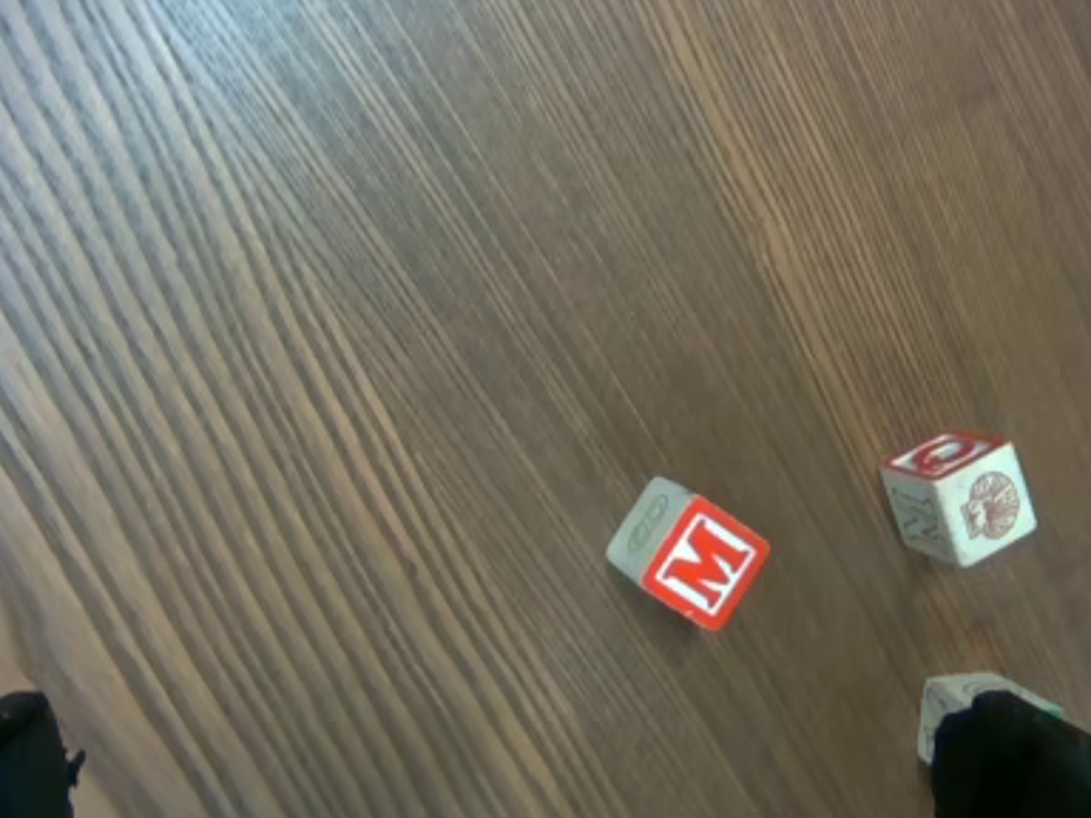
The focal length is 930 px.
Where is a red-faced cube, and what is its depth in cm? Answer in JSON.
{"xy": [688, 552], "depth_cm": 25.9}
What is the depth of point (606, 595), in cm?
28.8
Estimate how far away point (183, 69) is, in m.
0.24
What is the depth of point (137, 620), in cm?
25.8
